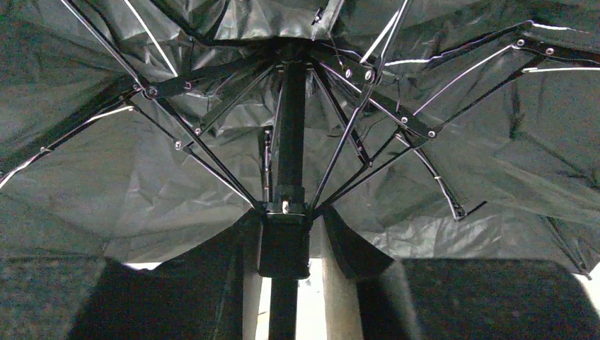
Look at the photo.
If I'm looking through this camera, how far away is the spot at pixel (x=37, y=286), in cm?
The depth is 3.3 centimeters.
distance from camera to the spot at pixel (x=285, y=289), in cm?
Its depth is about 12.1 centimeters.
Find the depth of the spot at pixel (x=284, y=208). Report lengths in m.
Maybe 0.129 meters.
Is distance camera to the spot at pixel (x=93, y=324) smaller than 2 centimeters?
no
